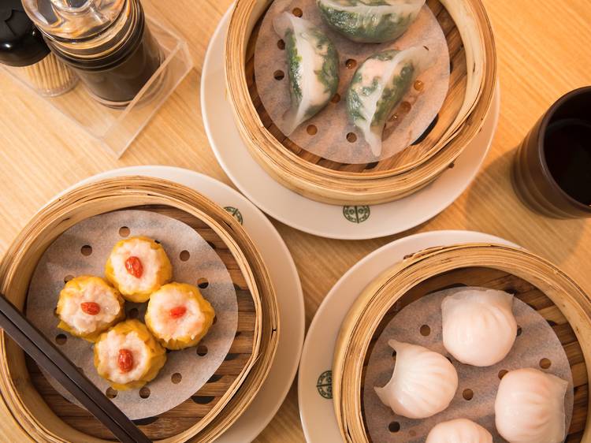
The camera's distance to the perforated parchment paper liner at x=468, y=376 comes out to 19.4 inches.
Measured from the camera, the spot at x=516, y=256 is 18.2 inches away.
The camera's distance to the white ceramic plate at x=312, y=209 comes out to 20.3 inches.
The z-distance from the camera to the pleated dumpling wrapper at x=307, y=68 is 19.4 inches.
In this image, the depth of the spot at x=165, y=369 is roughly 19.1 inches.
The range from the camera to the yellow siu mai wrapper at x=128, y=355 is 18.3 inches.
